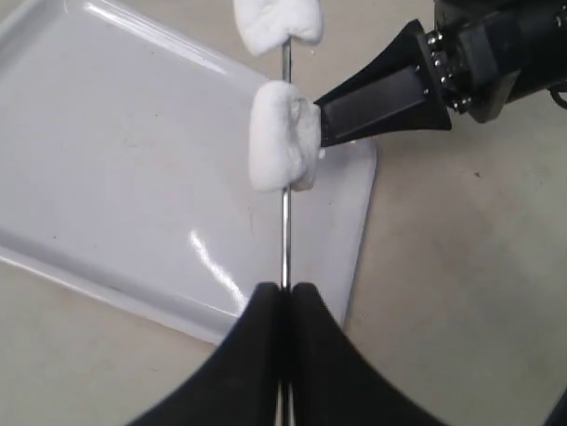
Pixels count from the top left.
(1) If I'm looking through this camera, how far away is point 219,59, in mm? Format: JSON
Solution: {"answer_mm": 344}
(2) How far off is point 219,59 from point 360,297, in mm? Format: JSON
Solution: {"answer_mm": 202}
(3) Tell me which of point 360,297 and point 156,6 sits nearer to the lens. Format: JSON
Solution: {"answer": "point 360,297"}
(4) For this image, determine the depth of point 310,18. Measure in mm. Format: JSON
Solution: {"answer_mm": 113}
